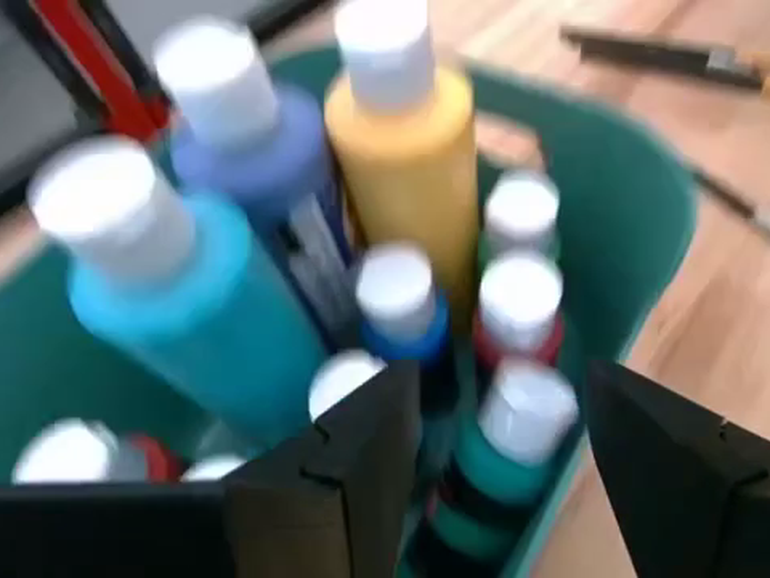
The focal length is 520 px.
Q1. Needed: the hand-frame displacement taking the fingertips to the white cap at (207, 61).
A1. left: 7.8cm / up: 6.7cm / forward: 5.7cm

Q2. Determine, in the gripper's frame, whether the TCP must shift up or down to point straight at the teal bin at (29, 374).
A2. down

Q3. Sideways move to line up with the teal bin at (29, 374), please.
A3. left: 16.0cm

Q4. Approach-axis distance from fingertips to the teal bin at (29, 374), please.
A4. about 6.2cm

